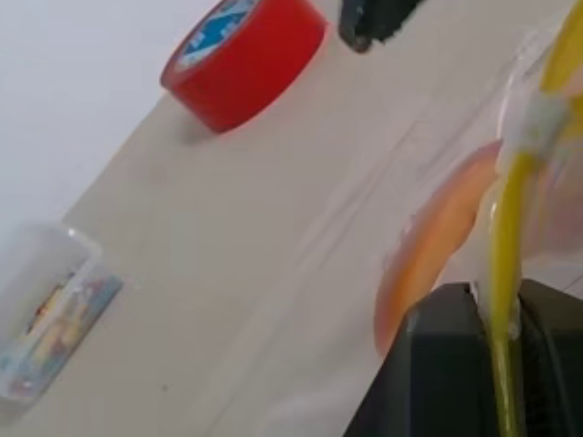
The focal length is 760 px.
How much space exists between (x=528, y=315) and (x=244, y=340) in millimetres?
254

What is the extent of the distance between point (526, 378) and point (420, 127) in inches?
10.65

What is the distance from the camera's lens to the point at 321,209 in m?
0.357

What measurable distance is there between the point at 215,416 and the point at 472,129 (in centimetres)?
15.5

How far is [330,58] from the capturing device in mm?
491

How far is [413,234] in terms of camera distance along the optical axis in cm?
23.2

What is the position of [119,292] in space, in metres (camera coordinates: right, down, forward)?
(-0.102, 0.045, 0.478)

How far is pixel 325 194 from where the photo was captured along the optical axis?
0.364 meters

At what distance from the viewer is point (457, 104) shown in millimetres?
329

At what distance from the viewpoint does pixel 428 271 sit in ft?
0.694

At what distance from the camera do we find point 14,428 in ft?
1.496

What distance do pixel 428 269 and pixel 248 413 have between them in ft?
0.368

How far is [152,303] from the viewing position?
1.416 feet

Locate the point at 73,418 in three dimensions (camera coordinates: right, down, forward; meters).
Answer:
(-0.110, 0.104, 0.407)

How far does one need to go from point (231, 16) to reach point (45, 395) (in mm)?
273

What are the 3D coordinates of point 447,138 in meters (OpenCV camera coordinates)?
(0.066, -0.034, 0.314)

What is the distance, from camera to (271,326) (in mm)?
320
